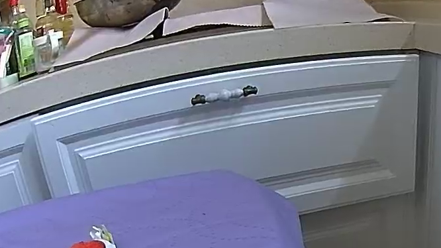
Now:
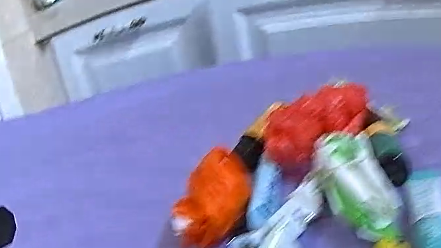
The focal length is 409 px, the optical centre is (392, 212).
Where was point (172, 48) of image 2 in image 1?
[14, 175]
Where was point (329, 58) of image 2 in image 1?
[114, 194]
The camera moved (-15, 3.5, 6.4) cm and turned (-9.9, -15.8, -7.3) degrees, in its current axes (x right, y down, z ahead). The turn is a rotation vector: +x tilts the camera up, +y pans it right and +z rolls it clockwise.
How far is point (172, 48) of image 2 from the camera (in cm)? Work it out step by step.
In image 1: (14, 175)
Lens distortion: too large to triangulate
Depth by eye ≈ 63.8 cm
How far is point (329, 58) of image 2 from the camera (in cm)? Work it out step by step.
In image 1: (114, 194)
Lens distortion: too large to triangulate
Depth by eye ≈ 45.8 cm
